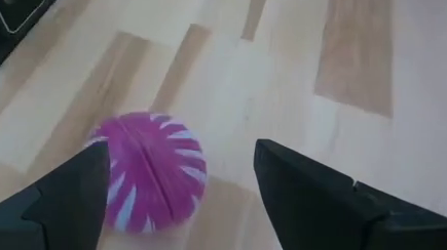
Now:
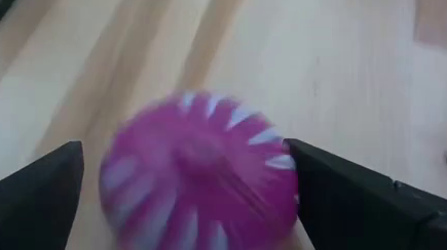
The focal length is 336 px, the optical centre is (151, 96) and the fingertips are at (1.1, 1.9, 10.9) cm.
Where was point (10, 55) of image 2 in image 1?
[23, 77]
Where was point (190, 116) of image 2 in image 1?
[151, 127]
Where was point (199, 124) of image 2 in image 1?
[156, 134]
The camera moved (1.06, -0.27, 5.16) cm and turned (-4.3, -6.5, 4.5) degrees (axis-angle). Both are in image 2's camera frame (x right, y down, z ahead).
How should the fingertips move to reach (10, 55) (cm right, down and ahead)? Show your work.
Same point in image 1: (23, 77)
Lens distortion: small
Without the rotation = (23, 77) rotated by (4.3, 6.5, -4.5) degrees = (62, 61)
Disparity in x = 62 - 10 = 52 px
Pixels from centre = 62 - 151 = -89 px
Depth = (focal length · move right - pixels from centre · move ahead) / disparity = (336 · 1.06 - (-89) · 5.16) / 52 = (356.16 - (-459.24)) / 52 = 815.4 / 52 = 15.7 cm
Right of the camera = (x - centre x) · depth / focal length = (10 - 151) · 15.7 / 336 = -6.6 cm
Down from the camera = (y - centre y) · depth / focal length = (55 - 96) · 15.7 / 336 = -1.9 cm
Offset = (right, down, depth) - fingertips = (-6.6, -1.9, 15.7) - (1.1, 1.9, 10.9) = (-7.7, -3.8, 4.8) cm
Would closing now pinch that exact spot? no
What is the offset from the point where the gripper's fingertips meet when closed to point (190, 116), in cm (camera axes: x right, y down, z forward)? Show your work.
Same point in image 1: (151, 127)
Lens distortion: too large to triangulate
Depth by eye ≈ 9.3 cm
Right of the camera = (x - centre x) · depth / focal length = (190 - 151) · 9.3 / 336 = 1.1 cm
Down from the camera = (y - centre y) · depth / focal length = (116 - 96) · 9.3 / 336 = 0.6 cm
Offset = (right, down, depth) - fingertips = (1.1, 0.6, 9.3) - (1.1, 1.9, 10.9) = (0.0, -1.3, -1.6) cm
Would closing now pinch that exact spot? maybe
